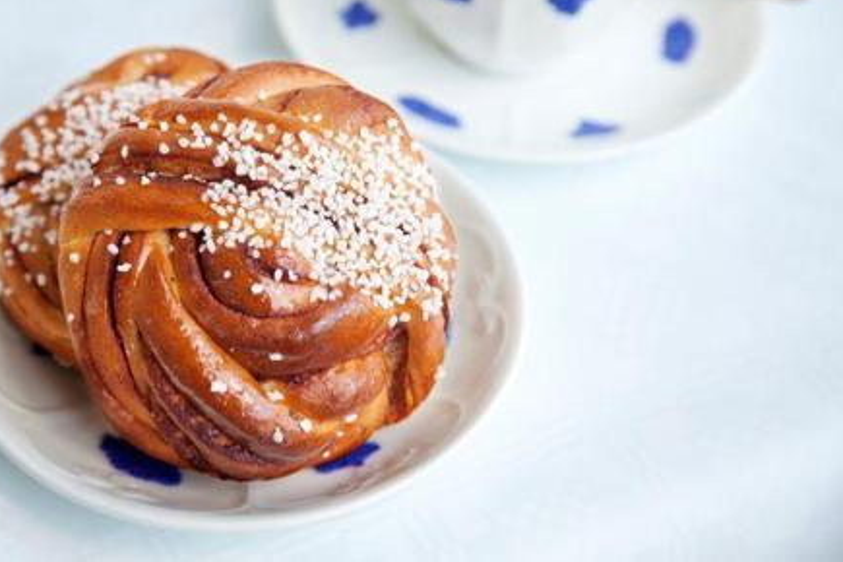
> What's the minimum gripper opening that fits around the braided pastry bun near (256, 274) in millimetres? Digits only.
105
